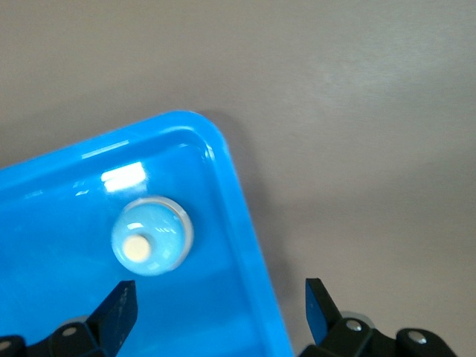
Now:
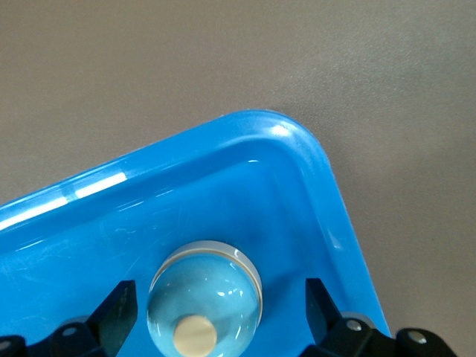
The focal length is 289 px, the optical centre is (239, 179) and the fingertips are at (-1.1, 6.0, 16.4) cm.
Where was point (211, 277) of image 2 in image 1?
[154, 216]
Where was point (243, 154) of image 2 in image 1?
[180, 139]
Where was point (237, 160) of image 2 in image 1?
[174, 143]
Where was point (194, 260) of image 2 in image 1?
[147, 206]
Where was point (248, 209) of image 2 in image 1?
[185, 177]
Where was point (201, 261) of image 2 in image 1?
[151, 207]
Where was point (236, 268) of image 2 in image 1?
[171, 213]
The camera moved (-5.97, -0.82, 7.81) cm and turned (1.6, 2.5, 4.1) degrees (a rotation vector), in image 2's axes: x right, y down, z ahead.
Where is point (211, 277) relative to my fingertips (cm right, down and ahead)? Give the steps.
Match in image 1: (154, 216)
Lens distortion: small
Without the rotation = (154, 216) rotated by (-1.6, -2.5, -4.1) degrees = (143, 231)
Shift in x = 143 - 211 = -68 px
Pixels from centre = 143 - 239 = -96 px
Depth = (focal length × move right - pixels from centre × move ahead) / shift = (289 × (-5.97) - (-96) × 7.81) / (-68) = (-1725.33 - (-749.76)) / (-68) = -975.57 / (-68) = 14.3 cm
Right of the camera = (x - centre x) × depth / focal length = (211 - 239) × 14.3 / 289 = -1.4 cm
Down from the camera = (y - centre y) × depth / focal length = (277 - 179) × 14.3 / 289 = 4.8 cm
From the fingertips = (right, down, depth) - fingertips = (-1.4, 4.8, 14.3) - (-1.1, 6.0, 16.4) = (-0.3, -1.2, -2.1) cm
Between the fingers? maybe
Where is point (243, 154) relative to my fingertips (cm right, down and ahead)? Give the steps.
Match in image 1: (180, 139)
Lens distortion: small
Without the rotation = (180, 139) rotated by (-1.6, -2.5, -4.1) degrees = (165, 152)
Shift in x = 165 - 243 = -78 px
Pixels from centre = 165 - 239 = -74 px
Depth = (focal length × move right - pixels from centre × move ahead) / shift = (289 × (-5.97) - (-74) × 7.81) / (-78) = (-1725.33 - (-577.94)) / (-78) = -1147.39 / (-78) = 14.7 cm
Right of the camera = (x - centre x) × depth / focal length = (243 - 239) × 14.7 / 289 = 0.2 cm
Down from the camera = (y - centre y) × depth / focal length = (154 - 179) × 14.7 / 289 = -1.3 cm
From the fingertips = (right, down, depth) - fingertips = (0.2, -1.3, 14.7) - (-1.1, 6.0, 16.4) = (1.3, -7.3, -1.7) cm
Between the fingers? no
